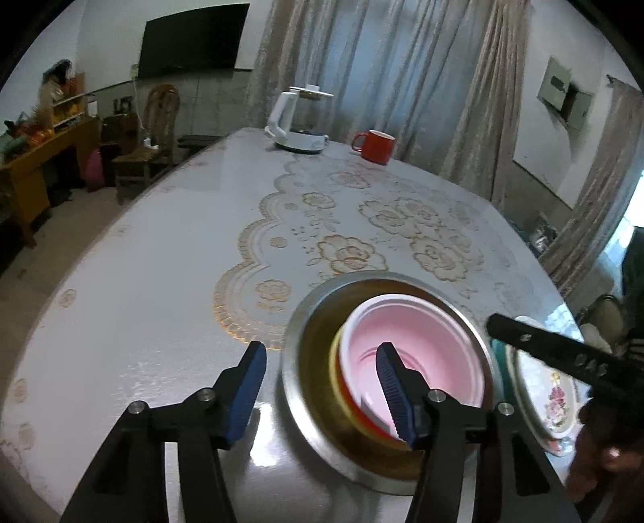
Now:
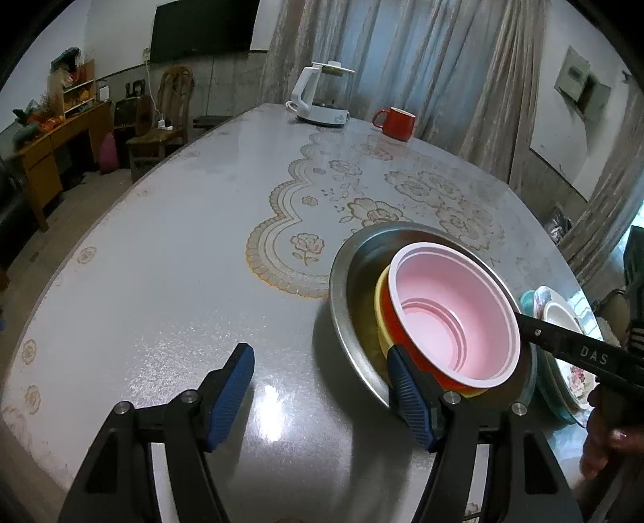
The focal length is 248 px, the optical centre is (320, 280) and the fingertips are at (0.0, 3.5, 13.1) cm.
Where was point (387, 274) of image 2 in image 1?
[342, 334]
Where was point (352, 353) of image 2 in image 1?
[303, 418]
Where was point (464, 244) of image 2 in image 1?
[436, 282]
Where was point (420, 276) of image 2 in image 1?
[384, 325]
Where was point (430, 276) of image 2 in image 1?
[392, 326]
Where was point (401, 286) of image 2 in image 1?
[362, 338]
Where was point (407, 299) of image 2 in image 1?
[368, 349]
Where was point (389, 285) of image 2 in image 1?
[341, 348]
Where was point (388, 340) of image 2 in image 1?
[340, 402]
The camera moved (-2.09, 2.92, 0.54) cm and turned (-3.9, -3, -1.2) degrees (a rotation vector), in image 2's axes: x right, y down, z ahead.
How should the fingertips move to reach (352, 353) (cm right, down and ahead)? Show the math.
Match in image 1: (303, 418)
Lens distortion: too large to triangulate
Depth by eye ≈ 11.5 cm
Right of the camera ≈ 1.6 cm
Down from the camera ≈ 3.5 cm
Offset = (right, down, depth) − fingertips = (1.6, 3.5, 11.5) − (0.0, 3.5, 13.1) = (1.6, 0.0, -1.6) cm
If I closed now, would that point be between the fingertips? yes
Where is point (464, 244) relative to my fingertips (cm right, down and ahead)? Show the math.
Match in image 1: (436, 282)
Lens distortion: too large to triangulate
Depth by eye ≈ 20.5 cm
Right of the camera ≈ 13.7 cm
Down from the camera ≈ -3.4 cm
Offset = (right, down, depth) − fingertips = (13.7, -3.4, 20.5) − (0.0, 3.5, 13.1) = (13.7, -6.9, 7.4) cm
If I closed now, would that point be between the fingertips? no
